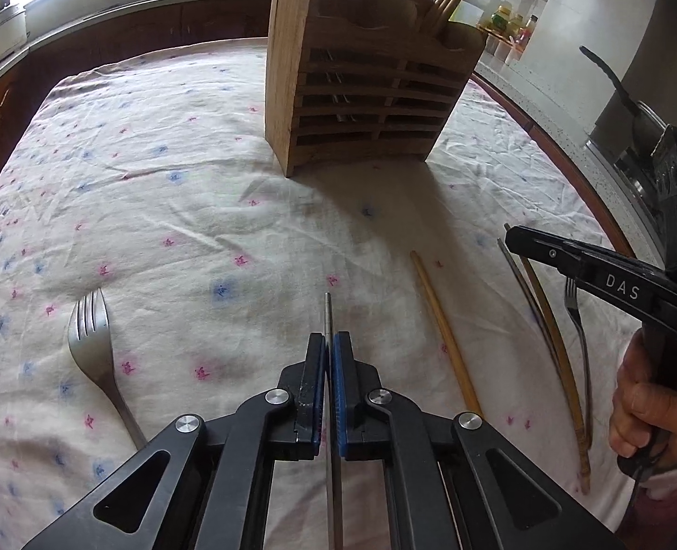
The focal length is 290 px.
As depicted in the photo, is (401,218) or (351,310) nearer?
(351,310)

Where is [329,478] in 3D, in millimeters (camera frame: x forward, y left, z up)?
(105, 3, -89)

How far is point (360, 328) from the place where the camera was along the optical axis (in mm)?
152

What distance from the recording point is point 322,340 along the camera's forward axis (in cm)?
11.9

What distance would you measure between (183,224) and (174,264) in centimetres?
2.8

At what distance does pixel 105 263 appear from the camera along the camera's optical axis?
0.13 m

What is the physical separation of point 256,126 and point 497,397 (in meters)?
0.28

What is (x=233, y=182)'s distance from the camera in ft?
0.60

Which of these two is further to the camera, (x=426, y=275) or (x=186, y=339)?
(x=426, y=275)

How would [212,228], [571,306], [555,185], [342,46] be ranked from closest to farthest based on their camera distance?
1. [342,46]
2. [212,228]
3. [571,306]
4. [555,185]

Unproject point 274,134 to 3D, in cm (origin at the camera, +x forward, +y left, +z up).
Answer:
(19.6, 4.7, 10.5)

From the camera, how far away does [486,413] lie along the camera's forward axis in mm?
142

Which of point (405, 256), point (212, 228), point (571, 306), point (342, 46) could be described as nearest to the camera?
point (342, 46)

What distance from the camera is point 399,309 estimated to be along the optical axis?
0.16 m

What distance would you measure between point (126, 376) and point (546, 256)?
0.24m

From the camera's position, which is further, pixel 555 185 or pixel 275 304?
pixel 555 185

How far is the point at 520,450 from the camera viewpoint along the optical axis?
13.3 centimetres

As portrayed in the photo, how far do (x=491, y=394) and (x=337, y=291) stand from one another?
0.11 m

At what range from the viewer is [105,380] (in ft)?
0.32

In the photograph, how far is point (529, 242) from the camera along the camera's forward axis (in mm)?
159

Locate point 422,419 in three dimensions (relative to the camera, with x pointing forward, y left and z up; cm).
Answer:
(7.0, -2.3, -3.9)

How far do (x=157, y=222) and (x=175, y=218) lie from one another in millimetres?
12

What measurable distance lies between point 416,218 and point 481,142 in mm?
210
